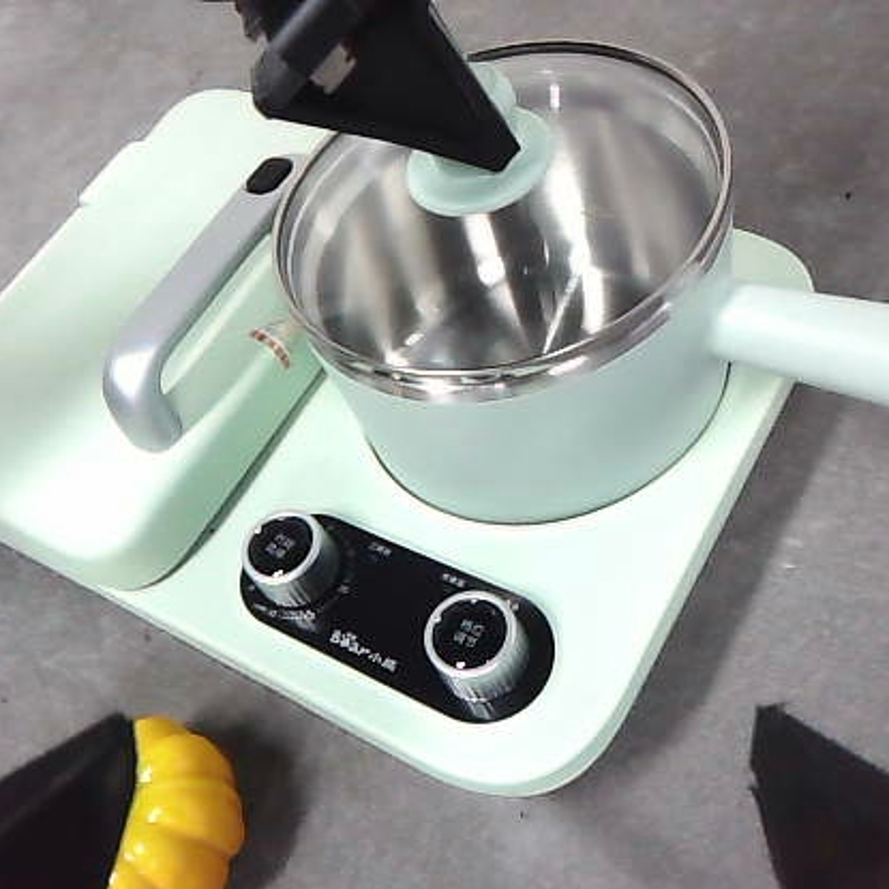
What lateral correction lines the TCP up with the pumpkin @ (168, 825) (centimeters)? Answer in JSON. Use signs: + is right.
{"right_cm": -9.9}
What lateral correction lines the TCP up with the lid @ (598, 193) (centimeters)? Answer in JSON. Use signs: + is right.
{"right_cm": 5.3}
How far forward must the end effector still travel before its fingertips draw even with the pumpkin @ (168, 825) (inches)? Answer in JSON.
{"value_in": 7.1}
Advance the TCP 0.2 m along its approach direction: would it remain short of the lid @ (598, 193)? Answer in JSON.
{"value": true}
